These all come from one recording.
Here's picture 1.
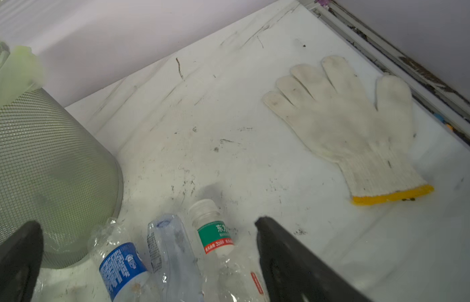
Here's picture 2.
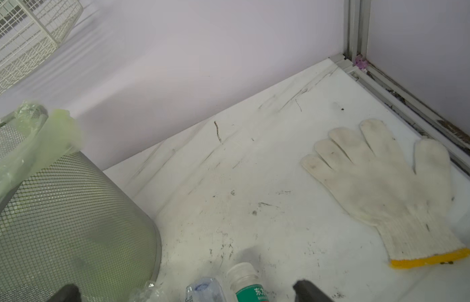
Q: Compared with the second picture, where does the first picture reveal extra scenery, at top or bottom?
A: Bottom.
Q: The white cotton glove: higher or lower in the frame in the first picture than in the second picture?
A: Higher.
